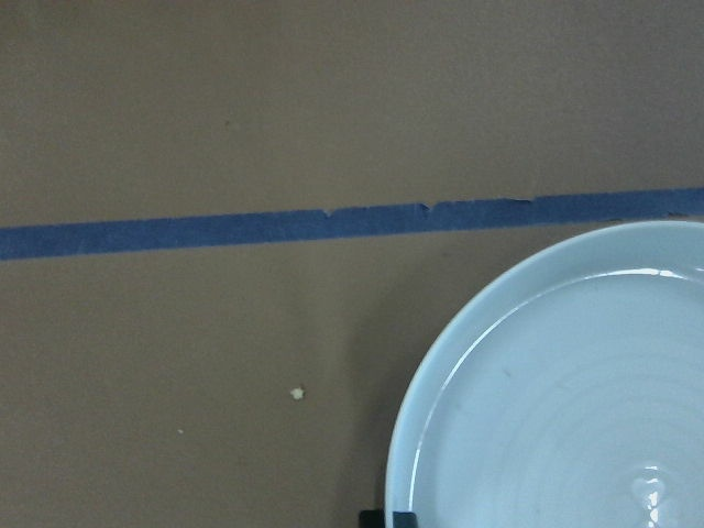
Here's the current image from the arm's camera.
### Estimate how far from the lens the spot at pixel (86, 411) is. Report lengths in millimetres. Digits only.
161

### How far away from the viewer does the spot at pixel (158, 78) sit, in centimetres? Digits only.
16.7

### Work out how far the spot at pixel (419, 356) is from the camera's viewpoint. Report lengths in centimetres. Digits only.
17.4

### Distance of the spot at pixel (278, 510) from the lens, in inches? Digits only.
6.5

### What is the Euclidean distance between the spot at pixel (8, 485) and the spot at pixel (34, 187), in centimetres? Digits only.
9.1

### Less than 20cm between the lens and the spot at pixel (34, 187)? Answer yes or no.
Yes.

